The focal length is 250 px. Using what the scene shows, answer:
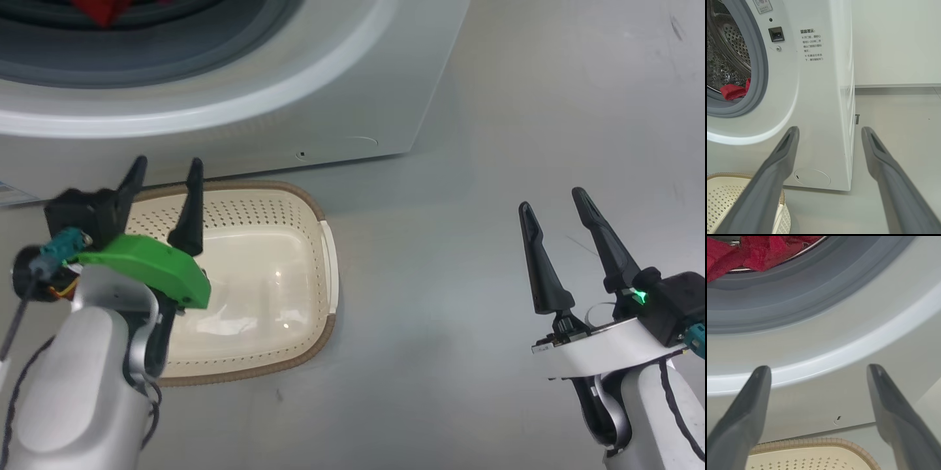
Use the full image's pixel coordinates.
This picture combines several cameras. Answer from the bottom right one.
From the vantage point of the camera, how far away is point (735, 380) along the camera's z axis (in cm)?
25.6

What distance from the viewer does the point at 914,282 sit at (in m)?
0.210

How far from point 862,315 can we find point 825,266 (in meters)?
0.062

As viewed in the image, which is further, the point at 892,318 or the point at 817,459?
the point at 817,459

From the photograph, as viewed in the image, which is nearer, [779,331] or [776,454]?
[779,331]

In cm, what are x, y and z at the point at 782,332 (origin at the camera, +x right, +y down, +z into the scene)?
(-3.8, -1.8, 22.4)

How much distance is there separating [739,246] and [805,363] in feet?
0.441

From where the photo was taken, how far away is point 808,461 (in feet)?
1.070

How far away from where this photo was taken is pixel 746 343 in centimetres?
22.4

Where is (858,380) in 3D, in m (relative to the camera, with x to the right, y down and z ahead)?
(0.040, 0.033, 0.301)

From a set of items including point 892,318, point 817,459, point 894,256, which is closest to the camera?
point 894,256

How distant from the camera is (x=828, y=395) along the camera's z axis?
31.2 cm

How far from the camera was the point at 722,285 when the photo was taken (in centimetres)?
21.0

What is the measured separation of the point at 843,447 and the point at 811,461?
54 mm

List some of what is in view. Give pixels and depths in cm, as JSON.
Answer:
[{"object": "big white front-loading washing machine", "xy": [845, 318], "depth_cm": 22.9}, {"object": "bright red fabric garment", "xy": [755, 241], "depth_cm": 22.1}]

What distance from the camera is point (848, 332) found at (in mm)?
246

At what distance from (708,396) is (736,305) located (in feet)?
0.350

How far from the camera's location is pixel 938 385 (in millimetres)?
589
